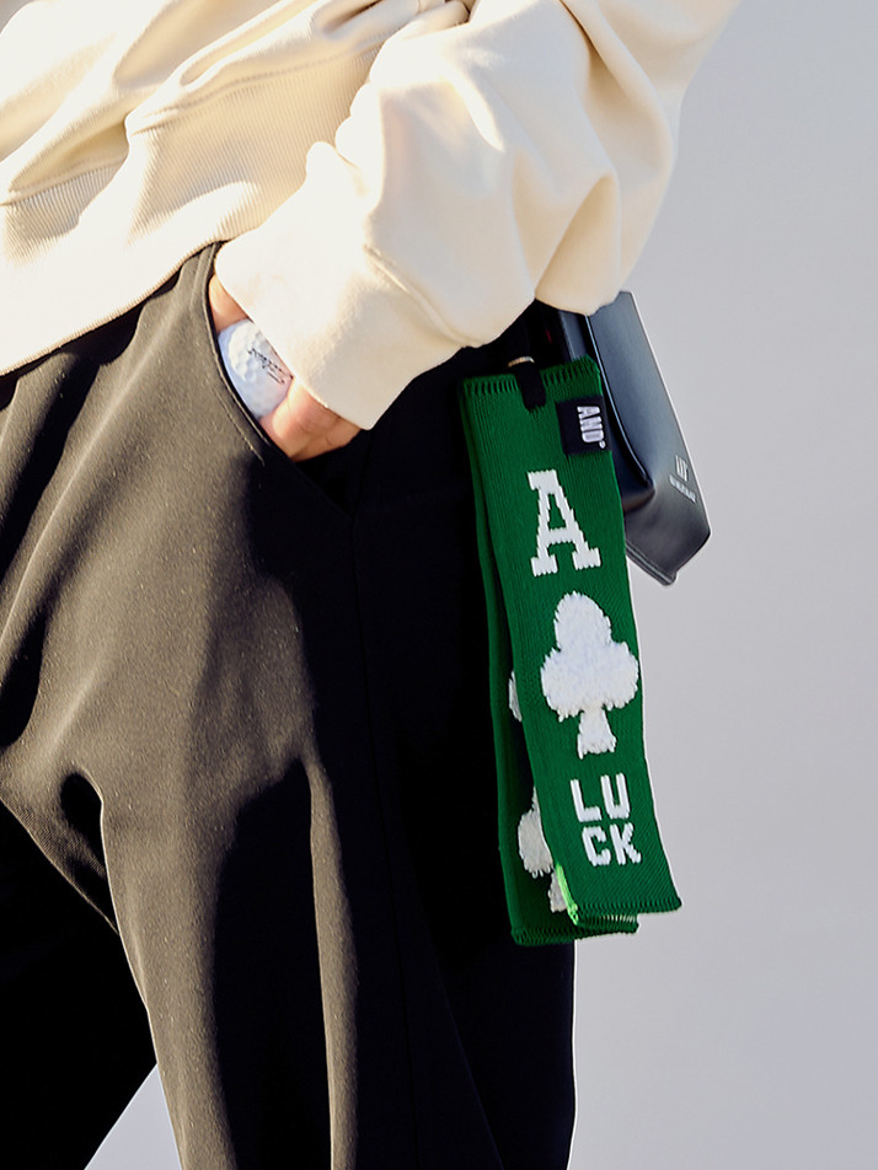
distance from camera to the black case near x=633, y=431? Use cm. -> I'd say 96.7 centimetres.
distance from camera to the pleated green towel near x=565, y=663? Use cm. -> Around 88.5 centimetres.
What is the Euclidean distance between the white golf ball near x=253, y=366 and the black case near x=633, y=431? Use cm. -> The distance is about 21.2 centimetres.
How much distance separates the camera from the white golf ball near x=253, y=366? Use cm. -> The depth is 84.4 centimetres.
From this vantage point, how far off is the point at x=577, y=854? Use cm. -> Maybe 86.8 centimetres.
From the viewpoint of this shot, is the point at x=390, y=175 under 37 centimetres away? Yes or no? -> no
